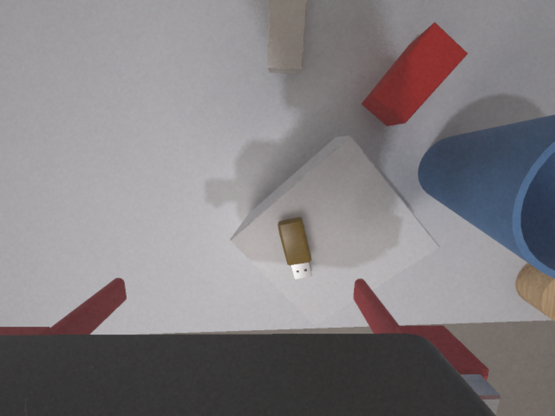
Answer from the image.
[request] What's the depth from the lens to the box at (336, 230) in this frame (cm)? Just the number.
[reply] 14.7
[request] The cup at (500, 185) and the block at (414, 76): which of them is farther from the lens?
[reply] block
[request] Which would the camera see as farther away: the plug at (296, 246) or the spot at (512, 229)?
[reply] plug at (296, 246)
